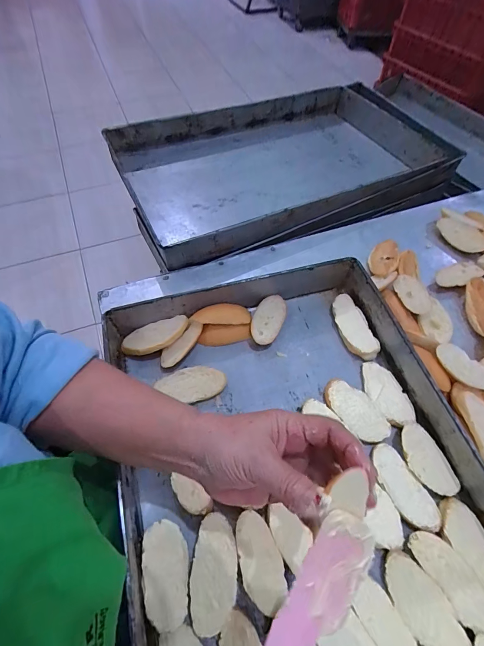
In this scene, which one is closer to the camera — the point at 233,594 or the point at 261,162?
the point at 233,594

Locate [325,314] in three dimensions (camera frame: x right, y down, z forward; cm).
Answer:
(12.6, -1.2, 49.6)

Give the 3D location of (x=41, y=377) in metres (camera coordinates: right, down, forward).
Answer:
(-0.163, 0.045, 0.266)

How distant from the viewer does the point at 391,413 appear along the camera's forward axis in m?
0.41

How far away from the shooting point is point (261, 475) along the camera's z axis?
0.720ft

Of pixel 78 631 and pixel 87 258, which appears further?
pixel 87 258

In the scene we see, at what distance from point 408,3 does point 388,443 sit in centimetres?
215.7

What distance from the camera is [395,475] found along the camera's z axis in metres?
0.37

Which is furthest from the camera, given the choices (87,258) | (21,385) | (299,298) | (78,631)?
(87,258)

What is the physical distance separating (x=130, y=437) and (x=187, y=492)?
13.7 centimetres

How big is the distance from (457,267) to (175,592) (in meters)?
0.59

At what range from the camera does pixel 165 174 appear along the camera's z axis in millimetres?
694

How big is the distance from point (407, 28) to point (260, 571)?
2.34 m

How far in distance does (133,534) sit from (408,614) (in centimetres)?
27.3

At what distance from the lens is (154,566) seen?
1.021 ft

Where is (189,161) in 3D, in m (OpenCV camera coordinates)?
(-0.117, -0.356, 0.723)

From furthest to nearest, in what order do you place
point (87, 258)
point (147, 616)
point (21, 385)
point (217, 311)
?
point (87, 258) > point (217, 311) > point (147, 616) > point (21, 385)

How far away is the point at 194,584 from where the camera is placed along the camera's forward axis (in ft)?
1.02

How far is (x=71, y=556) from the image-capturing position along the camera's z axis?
18.9 centimetres

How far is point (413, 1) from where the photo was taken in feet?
5.09

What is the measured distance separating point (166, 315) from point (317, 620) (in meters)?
0.36

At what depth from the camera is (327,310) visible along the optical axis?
0.50 metres

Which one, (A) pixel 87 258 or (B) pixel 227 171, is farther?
(A) pixel 87 258
